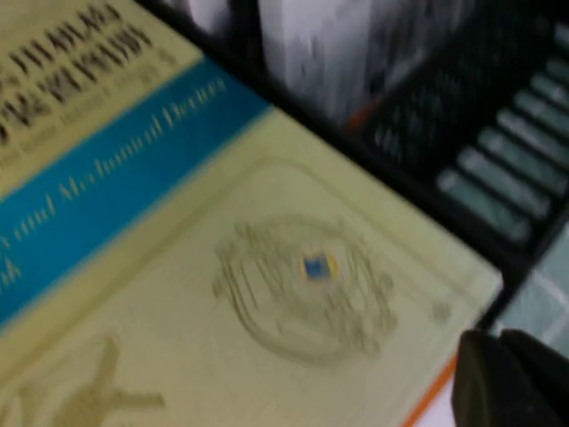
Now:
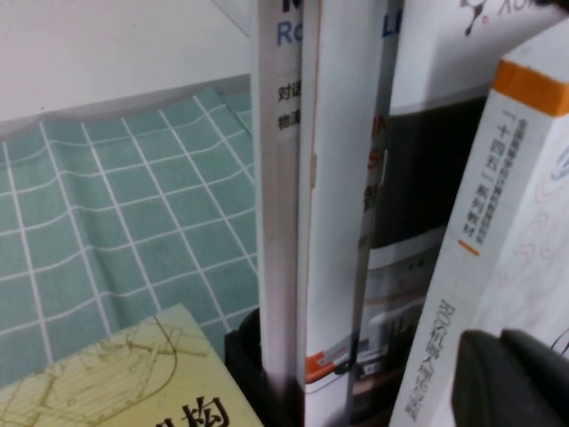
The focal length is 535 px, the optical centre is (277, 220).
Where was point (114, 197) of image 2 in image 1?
out of view
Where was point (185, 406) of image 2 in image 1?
[81, 12]
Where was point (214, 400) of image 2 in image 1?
[107, 6]
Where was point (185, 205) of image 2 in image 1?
out of view
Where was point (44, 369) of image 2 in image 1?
out of view
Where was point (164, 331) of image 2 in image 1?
out of view
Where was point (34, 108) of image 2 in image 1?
out of view
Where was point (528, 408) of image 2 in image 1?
on the gripper
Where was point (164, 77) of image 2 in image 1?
out of view
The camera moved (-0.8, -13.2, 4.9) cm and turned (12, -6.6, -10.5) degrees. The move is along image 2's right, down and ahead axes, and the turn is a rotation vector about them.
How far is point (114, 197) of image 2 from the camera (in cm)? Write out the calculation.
Same point in image 1: out of view, so can't triangulate
Depth ≈ 42.8 cm
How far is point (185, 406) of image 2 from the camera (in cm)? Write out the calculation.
Same point in image 1: (81, 12)
Lens distortion: small
Corrected for the turn = (81, 12) rotated by (-12, 6.6, 10.5) degrees = (185, 113)
Parallax in y = 113 - 406 = -293 px
Pixels from centre = 113 - 220 = -107 px
Depth = (focal length × move down - pixels from centre × move ahead) / parallax = (535 × (-13.2) - (-107) × 4.9) / (-293) = (-7062 - (-524.3)) / (-293) = -6537.7 / (-293) = 22.3 cm
